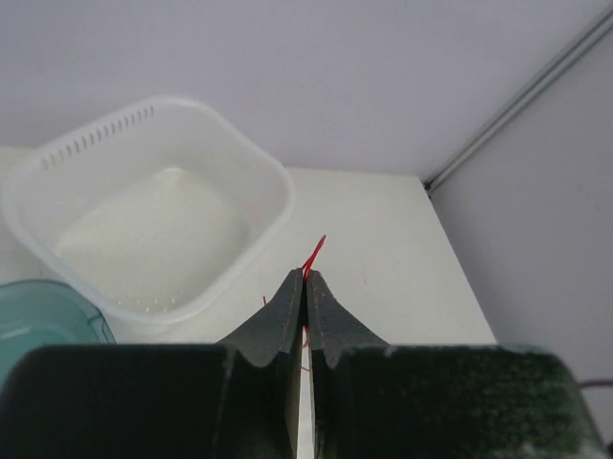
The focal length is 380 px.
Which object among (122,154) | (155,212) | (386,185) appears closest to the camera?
(122,154)

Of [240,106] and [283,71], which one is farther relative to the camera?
[240,106]

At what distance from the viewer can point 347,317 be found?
3.76 inches

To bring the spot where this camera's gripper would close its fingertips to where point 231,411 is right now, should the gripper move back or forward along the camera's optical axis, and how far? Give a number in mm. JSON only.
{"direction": "back", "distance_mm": 114}

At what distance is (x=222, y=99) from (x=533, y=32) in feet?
1.911

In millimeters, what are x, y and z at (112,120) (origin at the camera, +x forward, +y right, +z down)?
(542, -264, -166)

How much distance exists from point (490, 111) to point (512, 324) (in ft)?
1.633

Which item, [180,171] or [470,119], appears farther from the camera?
[470,119]

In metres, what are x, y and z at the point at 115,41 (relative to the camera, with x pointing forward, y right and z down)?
(0.511, -0.245, -0.265)

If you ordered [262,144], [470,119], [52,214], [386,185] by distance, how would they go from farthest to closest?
[386,185]
[470,119]
[262,144]
[52,214]

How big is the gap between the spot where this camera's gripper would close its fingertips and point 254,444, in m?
0.101

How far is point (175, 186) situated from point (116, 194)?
0.345 feet

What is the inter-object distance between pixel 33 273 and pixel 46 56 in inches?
11.80

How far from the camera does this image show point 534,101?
2.672 ft

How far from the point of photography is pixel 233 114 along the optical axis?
0.677 metres

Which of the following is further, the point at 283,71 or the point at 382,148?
the point at 382,148

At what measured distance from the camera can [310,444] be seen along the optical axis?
0.072 meters

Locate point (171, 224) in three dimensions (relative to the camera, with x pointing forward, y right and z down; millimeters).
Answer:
(660, -218, -21)

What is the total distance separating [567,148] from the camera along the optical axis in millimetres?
755

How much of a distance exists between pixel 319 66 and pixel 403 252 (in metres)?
0.449

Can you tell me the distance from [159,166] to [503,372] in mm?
721

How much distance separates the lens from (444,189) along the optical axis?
3.434 feet

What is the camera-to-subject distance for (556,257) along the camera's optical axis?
777mm

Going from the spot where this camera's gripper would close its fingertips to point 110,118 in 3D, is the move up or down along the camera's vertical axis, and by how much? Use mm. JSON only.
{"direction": "up", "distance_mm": 186}

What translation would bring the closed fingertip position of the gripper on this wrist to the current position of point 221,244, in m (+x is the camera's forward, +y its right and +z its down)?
(0.528, -0.134, -0.003)

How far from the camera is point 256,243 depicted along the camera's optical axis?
0.536 metres

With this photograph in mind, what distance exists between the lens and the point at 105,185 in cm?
60.2
